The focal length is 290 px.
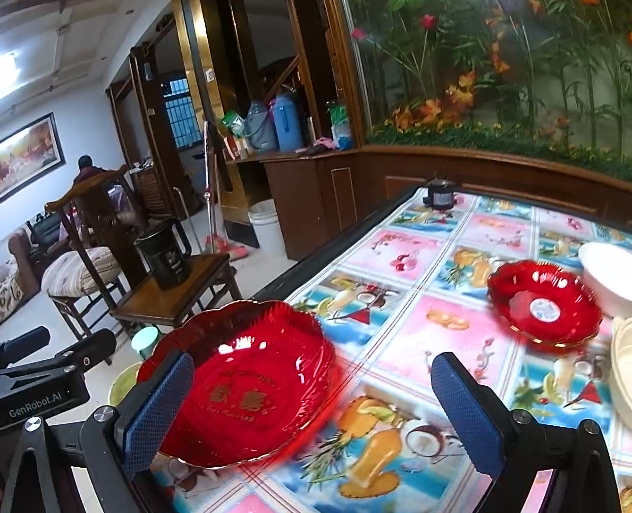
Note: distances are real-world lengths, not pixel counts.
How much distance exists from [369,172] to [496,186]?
63.1cm

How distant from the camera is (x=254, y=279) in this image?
182.7cm

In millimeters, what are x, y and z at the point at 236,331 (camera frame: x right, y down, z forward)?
(-88, 83, 307)

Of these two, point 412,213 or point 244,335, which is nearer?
point 244,335

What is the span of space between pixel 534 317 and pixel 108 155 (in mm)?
4931

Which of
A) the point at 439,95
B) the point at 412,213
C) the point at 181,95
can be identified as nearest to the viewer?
the point at 412,213

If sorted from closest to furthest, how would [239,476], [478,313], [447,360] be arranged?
[447,360]
[239,476]
[478,313]

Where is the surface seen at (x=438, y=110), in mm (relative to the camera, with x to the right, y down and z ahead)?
(532, -649, 1079)

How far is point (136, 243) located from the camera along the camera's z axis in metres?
0.88

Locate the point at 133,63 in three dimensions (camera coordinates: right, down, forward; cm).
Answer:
(-212.7, -234.8, 236.8)

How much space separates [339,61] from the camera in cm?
118.4

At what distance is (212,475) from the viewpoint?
18.2 centimetres

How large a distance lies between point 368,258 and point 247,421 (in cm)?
29.9

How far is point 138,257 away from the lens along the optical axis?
41.55 inches

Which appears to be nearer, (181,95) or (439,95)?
(439,95)

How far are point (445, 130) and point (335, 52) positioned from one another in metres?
0.65

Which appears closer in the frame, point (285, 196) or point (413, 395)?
point (413, 395)

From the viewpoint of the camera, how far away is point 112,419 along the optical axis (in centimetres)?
5.8

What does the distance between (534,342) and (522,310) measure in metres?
0.04

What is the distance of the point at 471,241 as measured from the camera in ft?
1.42

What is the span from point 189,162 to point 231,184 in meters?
2.14

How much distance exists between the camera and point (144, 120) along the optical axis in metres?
2.76

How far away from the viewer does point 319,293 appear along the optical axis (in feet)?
1.28
